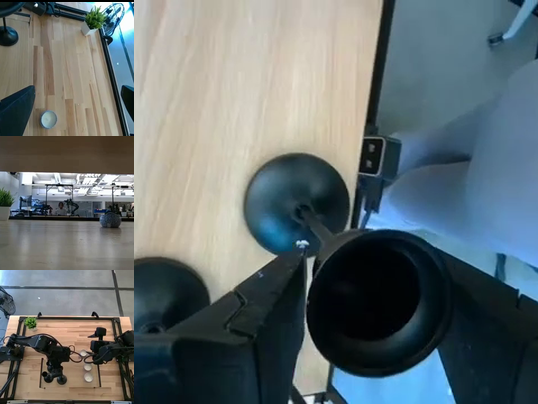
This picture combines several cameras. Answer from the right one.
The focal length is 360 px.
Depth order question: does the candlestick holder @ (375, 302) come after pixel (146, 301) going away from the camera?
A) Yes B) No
B

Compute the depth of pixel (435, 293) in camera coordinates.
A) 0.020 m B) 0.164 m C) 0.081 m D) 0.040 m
C

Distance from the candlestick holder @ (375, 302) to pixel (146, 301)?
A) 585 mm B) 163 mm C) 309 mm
B

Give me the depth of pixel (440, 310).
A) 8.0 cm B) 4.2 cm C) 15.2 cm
A

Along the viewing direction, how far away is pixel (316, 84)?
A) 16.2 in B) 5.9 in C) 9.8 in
C

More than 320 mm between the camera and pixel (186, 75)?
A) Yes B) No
B

